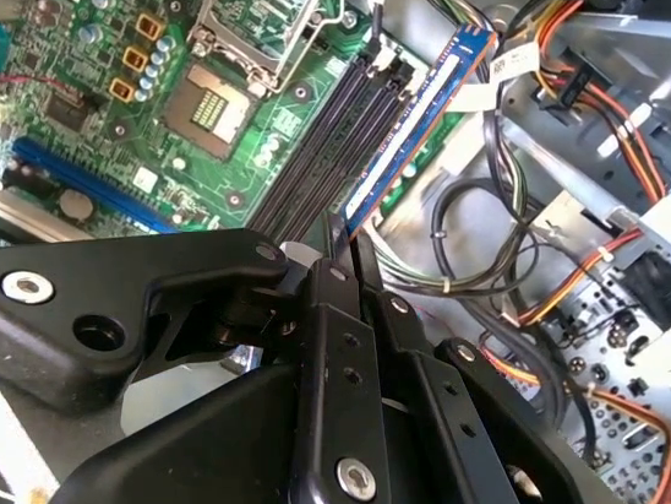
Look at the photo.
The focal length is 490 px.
How far back from the lens is the ram at (419, 128)?
Approx. 14.8 cm.

Is it the spot at (544, 126) or the spot at (296, 30) that's closer to the camera?
The spot at (296, 30).

Of the spot at (344, 191) and the spot at (352, 0), which has the smaller depth?
The spot at (352, 0).

Does the spot at (200, 5) appear deeper in the image than the spot at (320, 269)? Write 1 for yes and 0 for no.
1

